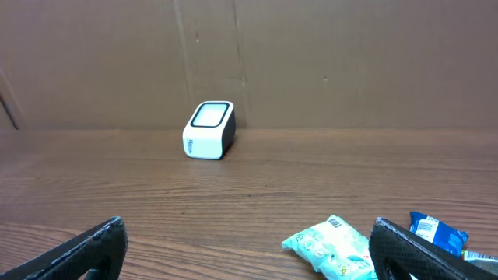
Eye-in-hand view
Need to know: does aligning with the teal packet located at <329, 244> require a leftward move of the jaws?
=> No
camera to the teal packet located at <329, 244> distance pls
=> 26.3 centimetres
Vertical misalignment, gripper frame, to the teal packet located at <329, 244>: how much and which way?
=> Down by 13.8 centimetres
